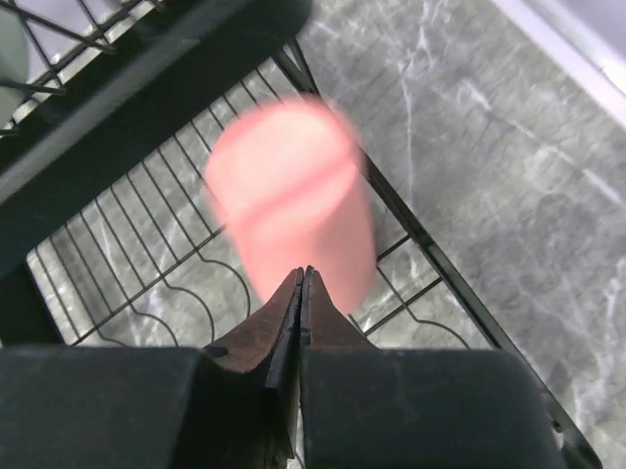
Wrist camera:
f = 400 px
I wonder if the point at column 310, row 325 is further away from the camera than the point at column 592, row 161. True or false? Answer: false
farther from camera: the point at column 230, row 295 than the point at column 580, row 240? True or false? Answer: true
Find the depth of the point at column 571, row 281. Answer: about 0.270 m
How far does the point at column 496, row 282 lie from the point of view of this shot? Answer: about 0.281 m
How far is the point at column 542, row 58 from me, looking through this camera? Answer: about 0.292 m
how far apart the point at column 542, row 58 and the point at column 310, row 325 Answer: about 0.307 m
